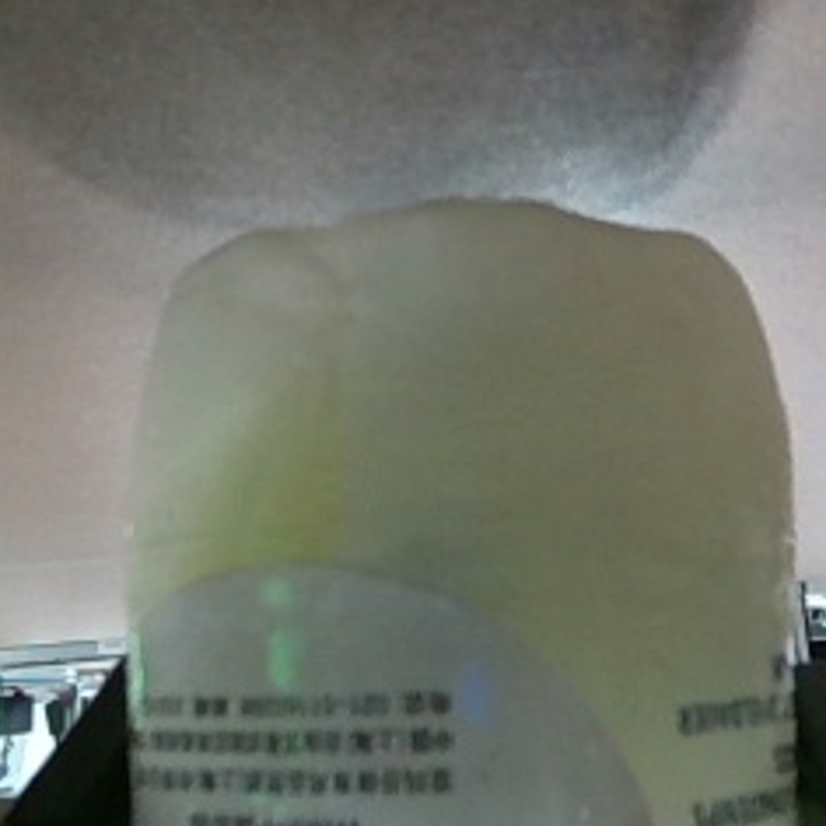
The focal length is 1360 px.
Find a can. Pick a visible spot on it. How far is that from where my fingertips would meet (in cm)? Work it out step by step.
Where the fingertips would meet: at (482, 762), depth ≈ 16.4 cm
Can: at (463, 621), depth ≈ 11.7 cm
Forward = object depth - fingertip depth = 11.7 - 16.4 = -4.7 cm
Right of the fingertips ≈ 0.1 cm
Down from the fingertips ≈ -3.0 cm
Total distance = √(forward² + right² + down²) = √((-4.7)² + 0.1² + (-3.0)²) = 5.6 cm
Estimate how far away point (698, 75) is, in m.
0.138
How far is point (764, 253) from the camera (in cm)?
20.3
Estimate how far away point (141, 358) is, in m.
0.227
